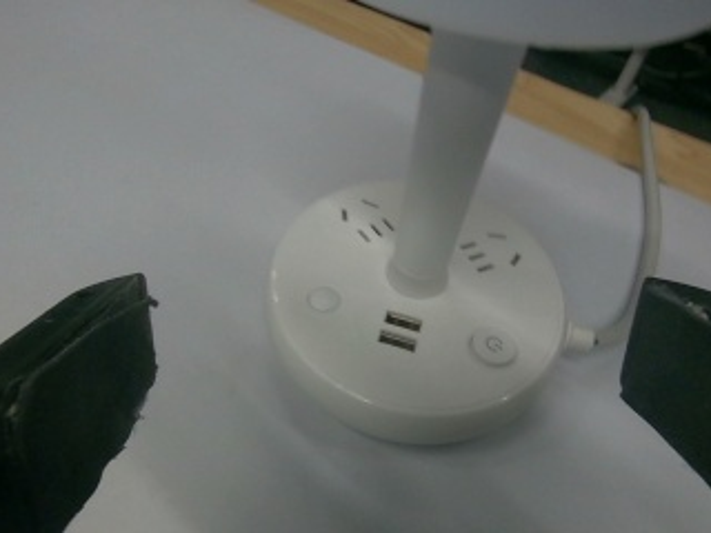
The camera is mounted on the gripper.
Please compare point (465, 65) and point (536, 371) and say which is nearer to the camera. Reply in plain English.
Between point (465, 65) and point (536, 371), the one that comes first in depth is point (465, 65).
For the log: distance between point (69, 192) and point (643, 494)? Reply in plain English.
Measured point to point, point (69, 192) and point (643, 494) are 28.8 cm apart.
How far does point (643, 494) lie from the point of view of this shot? Reply in plain English.
Along the camera's viewing axis, point (643, 494) is 17.4 cm out.
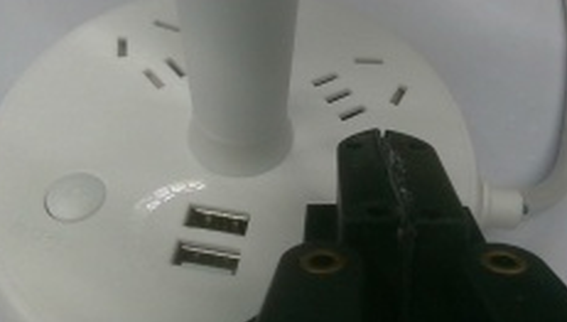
For the log: distance between point (109, 254) and point (258, 84)? Reply in plain English.
Measured point to point, point (109, 254) and point (258, 84) are 4.5 cm apart.
How far does point (207, 84) lie from the point of view of this shot? Reply in plain English.
Along the camera's viewing axis, point (207, 84) is 10.5 cm out.
